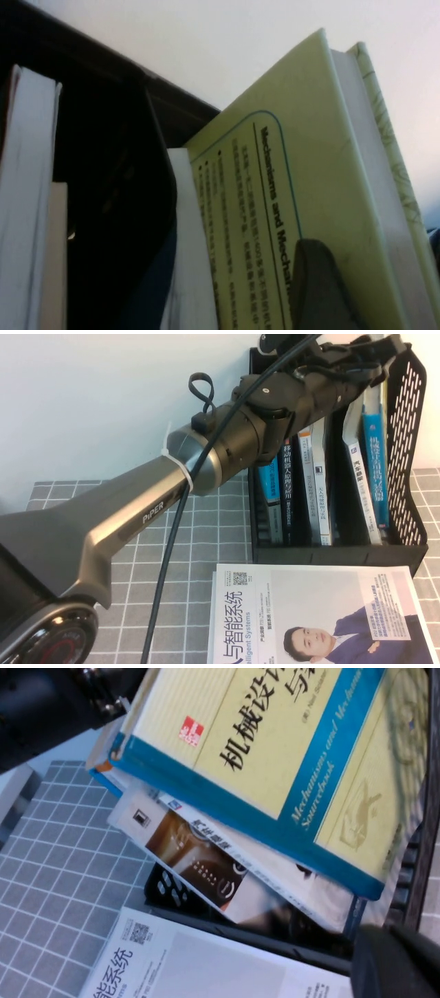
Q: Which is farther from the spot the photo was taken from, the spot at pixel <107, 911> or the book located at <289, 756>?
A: spot at pixel <107, 911>
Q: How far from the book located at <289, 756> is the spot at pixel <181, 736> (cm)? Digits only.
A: 8.3
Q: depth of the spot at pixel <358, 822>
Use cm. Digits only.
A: 32.8
